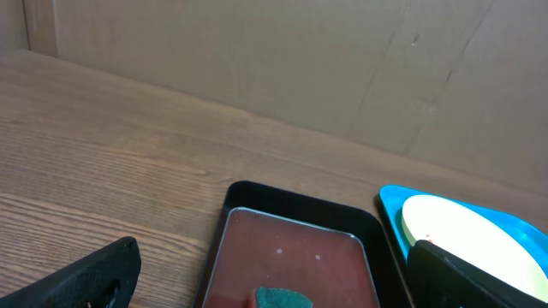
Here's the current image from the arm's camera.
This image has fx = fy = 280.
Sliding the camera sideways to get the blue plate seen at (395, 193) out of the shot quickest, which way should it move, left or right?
left
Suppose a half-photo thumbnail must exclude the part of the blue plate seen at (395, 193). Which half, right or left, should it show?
left
